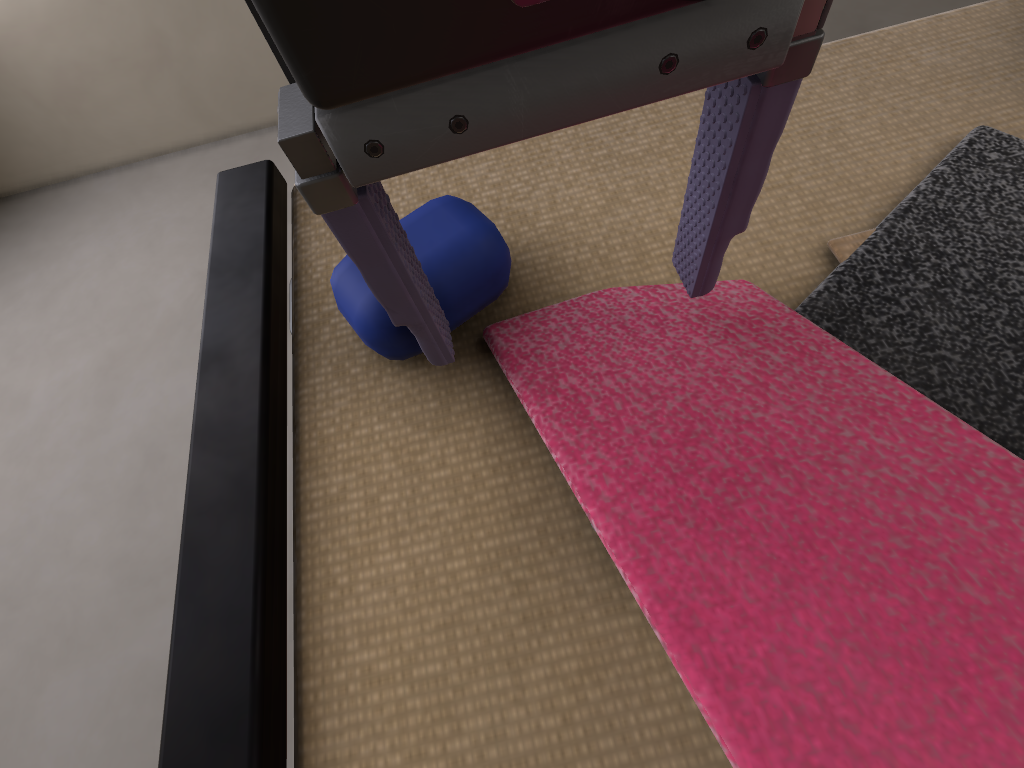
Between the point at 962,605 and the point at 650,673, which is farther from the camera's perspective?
the point at 650,673

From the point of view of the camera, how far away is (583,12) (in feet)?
0.321

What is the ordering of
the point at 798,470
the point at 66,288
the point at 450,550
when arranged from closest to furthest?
the point at 798,470 < the point at 450,550 < the point at 66,288

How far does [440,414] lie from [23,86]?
1.957 meters

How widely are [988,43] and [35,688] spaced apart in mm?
1579

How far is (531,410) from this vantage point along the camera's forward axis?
8.18 inches

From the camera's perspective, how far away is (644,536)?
15.8 centimetres

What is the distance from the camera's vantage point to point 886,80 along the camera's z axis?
1.016 ft

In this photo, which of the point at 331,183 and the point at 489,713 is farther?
the point at 489,713

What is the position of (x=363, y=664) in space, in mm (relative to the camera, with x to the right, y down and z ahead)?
(-61, 116, 200)

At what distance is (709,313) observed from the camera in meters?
0.240

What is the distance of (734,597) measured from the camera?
141 millimetres

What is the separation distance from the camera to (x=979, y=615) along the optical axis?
131mm

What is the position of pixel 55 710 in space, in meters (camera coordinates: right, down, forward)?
(-0.850, 0.608, 0.899)

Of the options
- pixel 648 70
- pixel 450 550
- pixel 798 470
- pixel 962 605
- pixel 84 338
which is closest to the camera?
pixel 648 70

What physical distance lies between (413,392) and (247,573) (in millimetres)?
108

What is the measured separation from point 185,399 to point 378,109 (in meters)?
1.313

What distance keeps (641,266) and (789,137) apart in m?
0.135

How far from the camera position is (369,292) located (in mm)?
223

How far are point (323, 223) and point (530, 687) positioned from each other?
0.289 metres

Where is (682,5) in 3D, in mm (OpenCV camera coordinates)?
(36, -80, 102)

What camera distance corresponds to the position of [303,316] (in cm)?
28.5

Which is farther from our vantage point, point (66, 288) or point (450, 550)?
point (66, 288)
